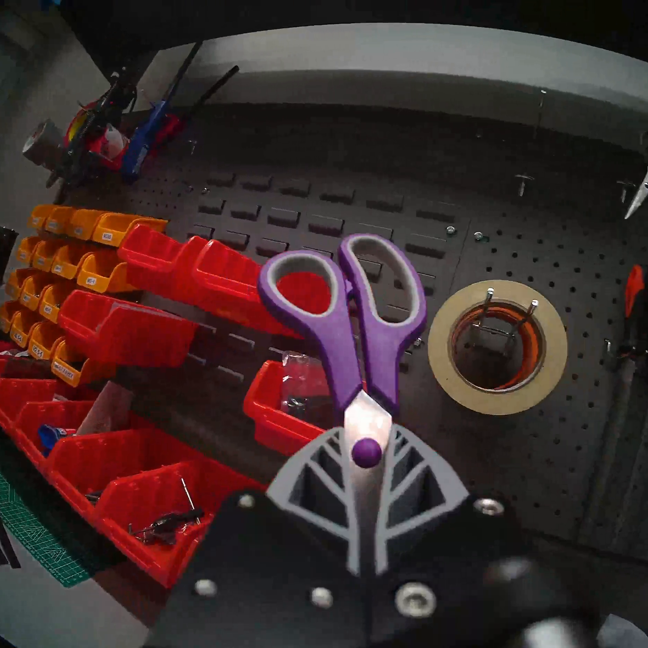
If this photo were rotated 90 degrees counterclockwise, would the cream tape roll end up above or below the purple-handled scissors? Answer: above
Suppose the purple-handled scissors and the cream tape roll swapped positions. From the camera's view, which side of the cream tape roll would the purple-handled scissors sit on, left or right? Answer: right
Relative to the purple-handled scissors, does the cream tape roll belong to the background or the foreground of the shot? Answer: the background
With depth measured from the camera, does `depth(the purple-handled scissors) > depth(the cream tape roll)` hold? Answer: no
